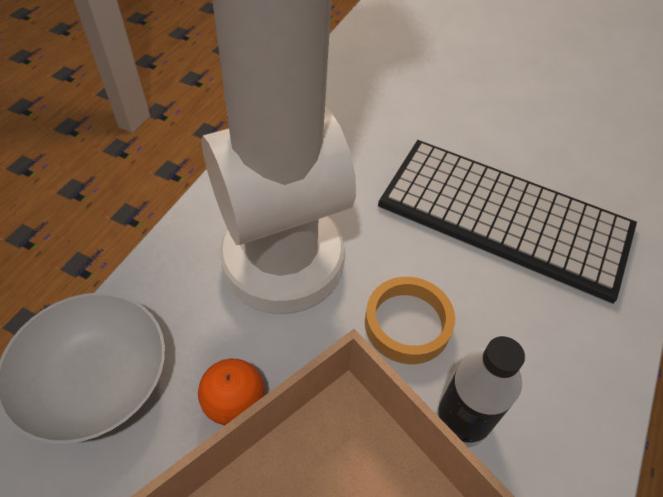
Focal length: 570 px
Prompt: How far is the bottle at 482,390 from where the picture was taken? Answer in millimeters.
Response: about 462 millimetres

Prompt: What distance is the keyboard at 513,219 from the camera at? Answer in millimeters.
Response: about 708 millimetres

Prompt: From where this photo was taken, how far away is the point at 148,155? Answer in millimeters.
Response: about 1815 millimetres

